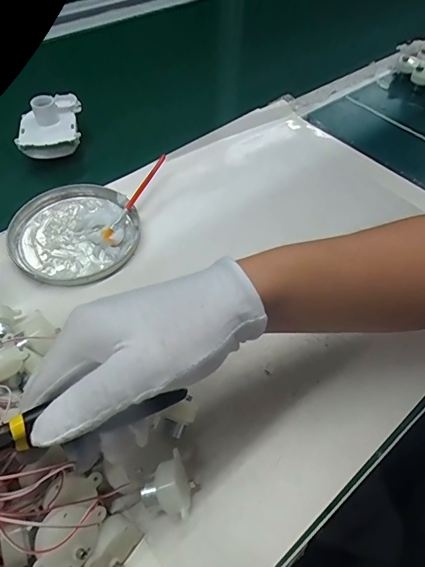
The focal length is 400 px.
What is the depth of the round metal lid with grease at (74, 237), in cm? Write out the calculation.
Opposite edges: (6, 234), (140, 234)
Physical span ≈ 13.8 cm
Span in pixels = 140 - 6 = 134 px
Distance = focal length · physical span / span in pixels = 400 · 13.8 / 134 = 41.2 cm
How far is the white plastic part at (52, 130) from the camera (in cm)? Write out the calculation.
Opposite edges: (14, 139), (80, 139)
Physical span ≈ 7.9 cm
Span in pixels = 80 - 14 = 66 px
Distance = focal length · physical span / span in pixels = 400 · 7.9 / 66 = 47.9 cm
